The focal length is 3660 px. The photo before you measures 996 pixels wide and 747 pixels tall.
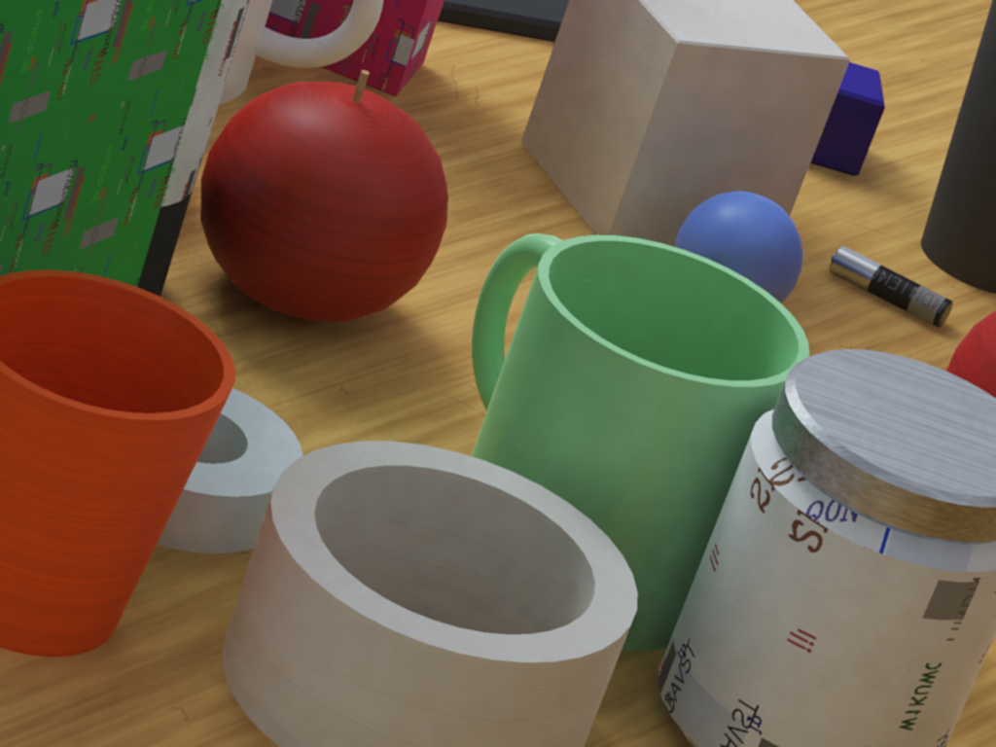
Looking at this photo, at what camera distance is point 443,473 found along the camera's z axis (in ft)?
3.216

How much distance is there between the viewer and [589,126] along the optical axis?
4.121 ft

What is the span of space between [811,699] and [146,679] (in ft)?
0.570

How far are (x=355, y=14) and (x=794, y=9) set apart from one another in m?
0.153

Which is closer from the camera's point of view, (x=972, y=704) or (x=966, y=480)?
(x=966, y=480)

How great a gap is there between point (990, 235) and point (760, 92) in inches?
4.59

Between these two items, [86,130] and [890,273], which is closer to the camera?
[86,130]

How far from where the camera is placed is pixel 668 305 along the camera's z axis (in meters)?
1.053

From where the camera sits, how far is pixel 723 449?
99.5 centimetres

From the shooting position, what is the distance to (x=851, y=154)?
135.8 centimetres

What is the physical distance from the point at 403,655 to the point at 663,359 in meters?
0.186

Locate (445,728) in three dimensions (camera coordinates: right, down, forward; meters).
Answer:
(-0.013, 0.089, 0.915)

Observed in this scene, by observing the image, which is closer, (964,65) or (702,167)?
(702,167)

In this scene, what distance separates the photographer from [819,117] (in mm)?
1252

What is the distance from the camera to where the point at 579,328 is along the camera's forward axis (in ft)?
3.232

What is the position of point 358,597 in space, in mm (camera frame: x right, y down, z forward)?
(-35, 56, 912)

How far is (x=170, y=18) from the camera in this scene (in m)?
0.986
